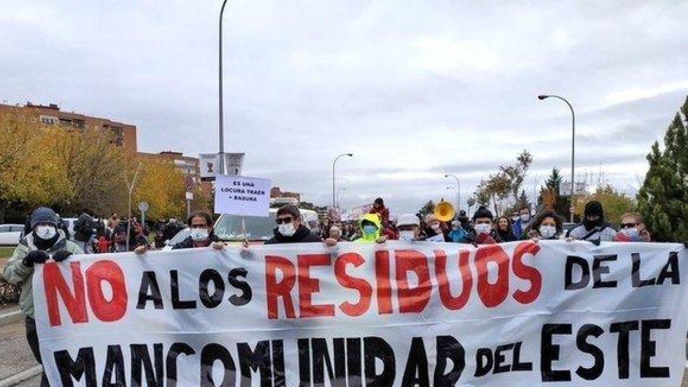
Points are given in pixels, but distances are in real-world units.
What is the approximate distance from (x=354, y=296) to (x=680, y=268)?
101 inches

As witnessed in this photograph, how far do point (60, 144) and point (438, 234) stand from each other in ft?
160

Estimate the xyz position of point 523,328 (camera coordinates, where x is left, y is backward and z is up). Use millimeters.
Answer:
(-1367, -5090, -1033)

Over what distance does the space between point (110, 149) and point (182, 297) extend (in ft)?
177

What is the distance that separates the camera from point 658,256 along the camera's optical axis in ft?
17.2

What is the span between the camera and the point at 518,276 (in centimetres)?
522

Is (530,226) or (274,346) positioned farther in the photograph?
(530,226)

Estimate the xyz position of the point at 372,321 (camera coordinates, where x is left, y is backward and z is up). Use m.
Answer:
(-0.22, -5.07, -0.98)

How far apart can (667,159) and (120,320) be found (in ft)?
59.5

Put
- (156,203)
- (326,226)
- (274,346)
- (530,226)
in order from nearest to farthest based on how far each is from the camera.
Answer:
(274,346)
(530,226)
(326,226)
(156,203)

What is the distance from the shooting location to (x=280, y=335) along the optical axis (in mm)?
5062

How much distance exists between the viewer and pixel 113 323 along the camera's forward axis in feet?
16.7

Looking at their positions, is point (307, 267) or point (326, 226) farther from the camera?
point (326, 226)

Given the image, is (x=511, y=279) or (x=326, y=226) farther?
(x=326, y=226)

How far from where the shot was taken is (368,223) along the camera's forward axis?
644 centimetres

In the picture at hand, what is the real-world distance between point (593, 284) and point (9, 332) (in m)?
7.39

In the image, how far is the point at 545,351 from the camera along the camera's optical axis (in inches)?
199

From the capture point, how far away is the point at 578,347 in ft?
16.7

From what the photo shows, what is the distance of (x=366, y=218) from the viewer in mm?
6477

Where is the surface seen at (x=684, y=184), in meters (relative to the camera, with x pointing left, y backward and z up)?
(-9.65, -18.92, 0.26)

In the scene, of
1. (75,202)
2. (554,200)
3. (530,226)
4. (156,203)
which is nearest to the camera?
(530,226)

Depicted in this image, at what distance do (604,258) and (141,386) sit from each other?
3.68 metres

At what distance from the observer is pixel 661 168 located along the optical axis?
1883cm
